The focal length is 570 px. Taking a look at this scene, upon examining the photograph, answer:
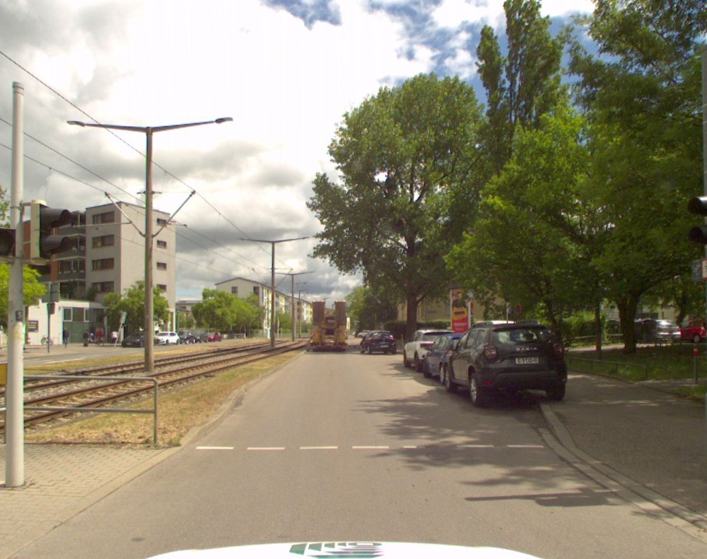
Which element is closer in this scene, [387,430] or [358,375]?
[387,430]

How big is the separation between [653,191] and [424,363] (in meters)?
9.56

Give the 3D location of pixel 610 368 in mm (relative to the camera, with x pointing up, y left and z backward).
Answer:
(-2587, -7471, -16710)

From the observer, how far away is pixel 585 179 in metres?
10.8

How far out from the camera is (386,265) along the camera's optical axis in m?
42.3

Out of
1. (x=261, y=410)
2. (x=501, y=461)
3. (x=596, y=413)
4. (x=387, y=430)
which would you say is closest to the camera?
(x=501, y=461)

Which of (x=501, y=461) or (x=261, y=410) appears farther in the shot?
(x=261, y=410)

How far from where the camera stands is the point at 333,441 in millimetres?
7766

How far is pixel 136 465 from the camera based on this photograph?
6.22 m

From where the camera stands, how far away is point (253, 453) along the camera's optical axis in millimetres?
7179

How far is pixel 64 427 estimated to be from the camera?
842 centimetres

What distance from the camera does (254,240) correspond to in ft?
171

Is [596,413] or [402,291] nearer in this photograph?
[596,413]

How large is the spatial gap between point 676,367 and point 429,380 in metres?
7.22

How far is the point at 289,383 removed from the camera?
16.5 meters

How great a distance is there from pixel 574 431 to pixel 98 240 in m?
70.2

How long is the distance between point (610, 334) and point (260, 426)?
94.0 ft

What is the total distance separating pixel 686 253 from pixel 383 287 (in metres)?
26.2

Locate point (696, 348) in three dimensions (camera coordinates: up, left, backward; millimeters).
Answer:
(-1605, -7881, -13338)

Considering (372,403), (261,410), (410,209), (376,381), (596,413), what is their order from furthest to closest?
(410,209) > (376,381) > (372,403) > (261,410) > (596,413)

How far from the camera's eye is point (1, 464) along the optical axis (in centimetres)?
618

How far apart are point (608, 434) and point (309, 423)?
4.51 metres

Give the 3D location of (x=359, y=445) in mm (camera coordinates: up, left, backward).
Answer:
(-2216, -72, -7488)
